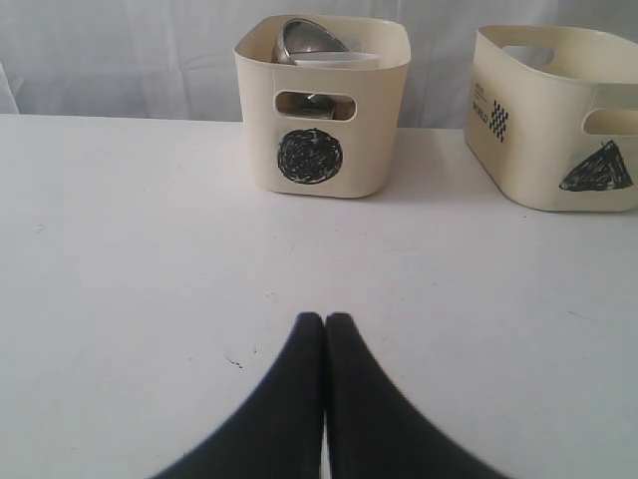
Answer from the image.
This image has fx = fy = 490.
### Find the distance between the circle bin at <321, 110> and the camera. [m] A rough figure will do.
Approximately 0.58 m.

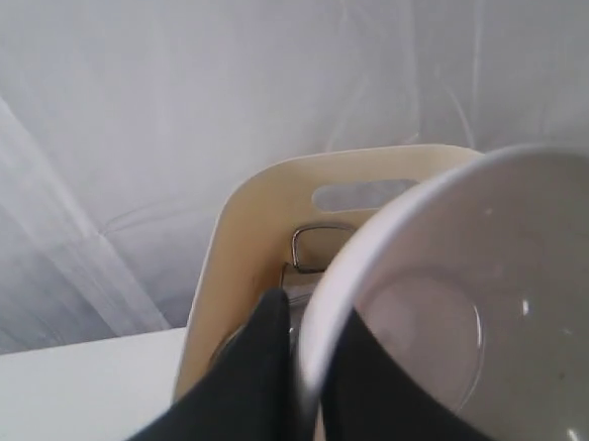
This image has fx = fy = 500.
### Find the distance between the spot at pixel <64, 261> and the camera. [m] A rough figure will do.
Approximately 0.47 m.

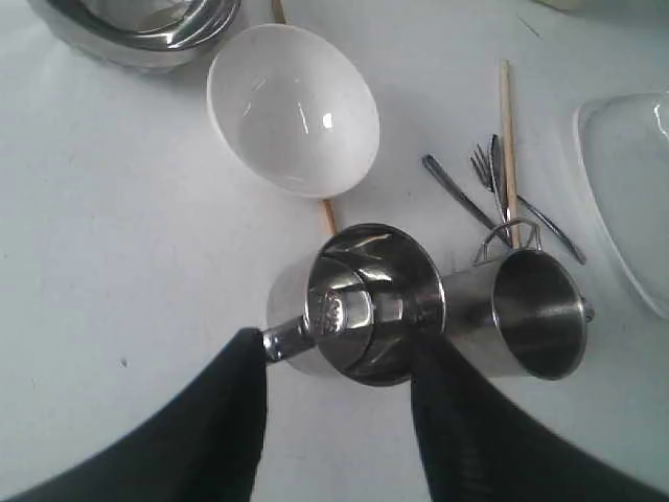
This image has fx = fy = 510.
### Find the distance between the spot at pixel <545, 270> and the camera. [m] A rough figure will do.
Approximately 0.34 m.

